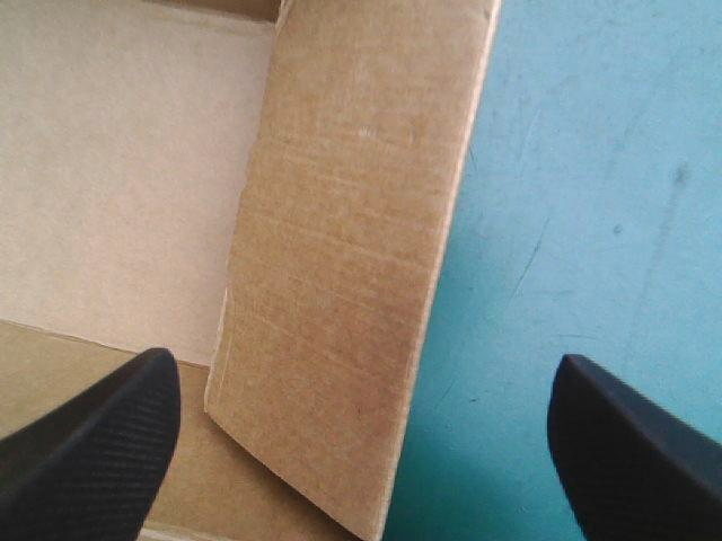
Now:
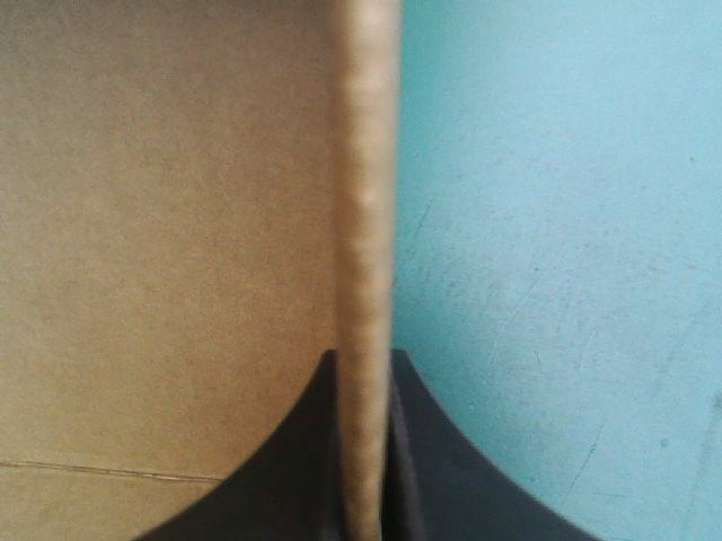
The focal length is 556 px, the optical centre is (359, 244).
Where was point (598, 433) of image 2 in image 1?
[544, 229]
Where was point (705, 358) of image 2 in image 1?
[667, 126]
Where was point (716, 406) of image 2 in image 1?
[678, 181]
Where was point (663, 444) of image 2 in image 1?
[616, 231]
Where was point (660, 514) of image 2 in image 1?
[611, 305]
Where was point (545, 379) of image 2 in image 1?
[483, 176]
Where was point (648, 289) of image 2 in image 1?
[604, 47]
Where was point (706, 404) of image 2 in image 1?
[666, 179]
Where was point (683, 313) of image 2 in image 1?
[644, 74]
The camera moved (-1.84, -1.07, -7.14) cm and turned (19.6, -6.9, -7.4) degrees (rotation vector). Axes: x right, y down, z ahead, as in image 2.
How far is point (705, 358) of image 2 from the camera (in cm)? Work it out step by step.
Match in image 1: (667, 126)
Lens distortion: small
Corrected for the turn = (667, 126) rotated by (-19.6, 6.9, 7.4) degrees = (762, 365)
Disparity in x = 762 - 705 = 57 px
Pixels from centre = 762 - 359 = 403 px
Depth = (focal length * move right - pixels from centre * move ahead) / disparity = (556 * (-1.84) - 403 * (-7.14)) / 57 = (-1023.04 - (-2877.42)) / 57 = 1854.38 / 57 = 32.5 cm
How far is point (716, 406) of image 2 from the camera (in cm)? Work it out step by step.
Match in image 1: (678, 181)
Lens distortion: small
Corrected for the turn = (678, 181) rotated by (-19.6, 6.9, 7.4) degrees = (781, 429)
Disparity in x = 781 - 716 = 65 px
Pixels from centre = 781 - 359 = 422 px
Depth = (focal length * move right - pixels from centre * move ahead) / disparity = (556 * (-1.84) - 422 * (-7.14)) / 65 = (-1023.04 - (-3013.08)) / 65 = 1990.04 / 65 = 30.6 cm
